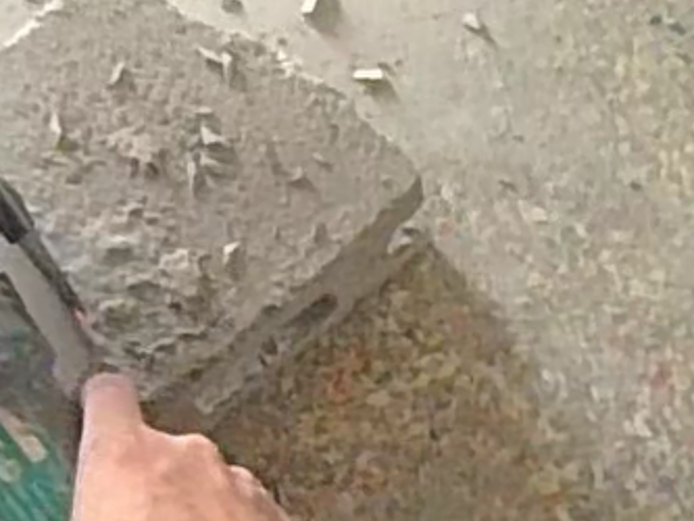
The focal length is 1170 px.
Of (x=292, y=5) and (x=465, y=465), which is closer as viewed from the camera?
(x=465, y=465)

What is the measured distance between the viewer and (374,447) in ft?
1.916

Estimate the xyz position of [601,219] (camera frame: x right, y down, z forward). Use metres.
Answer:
(0.135, -0.022, 0.618)

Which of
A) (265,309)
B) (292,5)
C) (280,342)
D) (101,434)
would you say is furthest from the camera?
(292,5)

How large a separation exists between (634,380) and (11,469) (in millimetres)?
326

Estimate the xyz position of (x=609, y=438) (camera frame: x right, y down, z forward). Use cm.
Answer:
(12.9, 8.7, 58.0)

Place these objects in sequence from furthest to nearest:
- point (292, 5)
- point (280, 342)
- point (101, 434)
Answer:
point (292, 5), point (280, 342), point (101, 434)

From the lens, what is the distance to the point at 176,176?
1.736ft

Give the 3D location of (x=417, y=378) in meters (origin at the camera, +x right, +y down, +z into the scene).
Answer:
(0.036, 0.059, 0.595)

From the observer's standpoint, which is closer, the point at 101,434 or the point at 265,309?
the point at 101,434

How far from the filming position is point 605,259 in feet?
2.003

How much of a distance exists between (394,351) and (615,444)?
0.385 feet

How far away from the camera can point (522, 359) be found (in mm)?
595

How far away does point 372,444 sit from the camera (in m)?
0.584

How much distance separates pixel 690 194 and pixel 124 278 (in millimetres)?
304

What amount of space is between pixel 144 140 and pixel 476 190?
0.187 meters

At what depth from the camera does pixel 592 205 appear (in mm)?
620

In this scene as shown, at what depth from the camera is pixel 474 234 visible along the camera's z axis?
61.8 cm

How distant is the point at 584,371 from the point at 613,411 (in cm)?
2.4

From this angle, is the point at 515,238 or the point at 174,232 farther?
the point at 515,238

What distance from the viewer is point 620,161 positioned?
0.628m

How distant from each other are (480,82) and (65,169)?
23.8 centimetres

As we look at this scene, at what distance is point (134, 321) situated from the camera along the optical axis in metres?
0.506
